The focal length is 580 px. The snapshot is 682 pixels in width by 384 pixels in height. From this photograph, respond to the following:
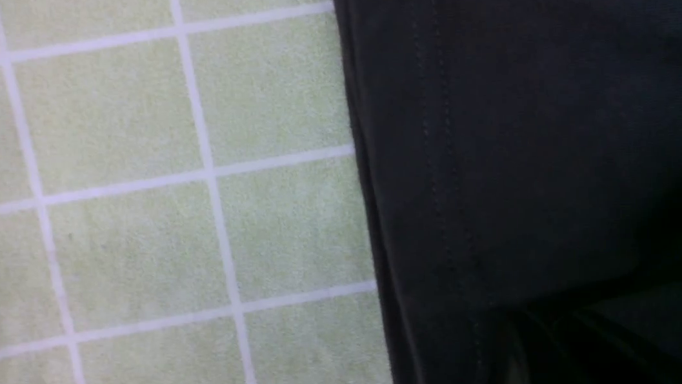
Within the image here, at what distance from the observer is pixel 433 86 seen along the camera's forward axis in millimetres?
156

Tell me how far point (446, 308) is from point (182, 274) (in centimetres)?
7.4

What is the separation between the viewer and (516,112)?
0.519 feet

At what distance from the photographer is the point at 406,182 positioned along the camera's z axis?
157mm

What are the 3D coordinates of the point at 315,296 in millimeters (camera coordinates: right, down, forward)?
(-7, 30, 166)

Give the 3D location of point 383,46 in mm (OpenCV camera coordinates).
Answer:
(11, -38, 154)

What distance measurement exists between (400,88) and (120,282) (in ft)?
0.309

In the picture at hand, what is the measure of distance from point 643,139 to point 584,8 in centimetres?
3.8

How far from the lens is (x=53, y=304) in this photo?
6.32 inches

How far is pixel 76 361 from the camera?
162mm

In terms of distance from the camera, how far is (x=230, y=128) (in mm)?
161

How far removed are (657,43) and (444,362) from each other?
0.100 meters

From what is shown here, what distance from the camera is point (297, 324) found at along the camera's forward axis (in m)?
0.166

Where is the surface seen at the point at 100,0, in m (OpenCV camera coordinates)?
(-0.064, -0.051, 0.156)

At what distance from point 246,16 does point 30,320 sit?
104 mm

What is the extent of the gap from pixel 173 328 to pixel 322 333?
42 millimetres

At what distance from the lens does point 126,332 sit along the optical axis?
6.39 inches

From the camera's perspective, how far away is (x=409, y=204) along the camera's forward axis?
6.18 inches
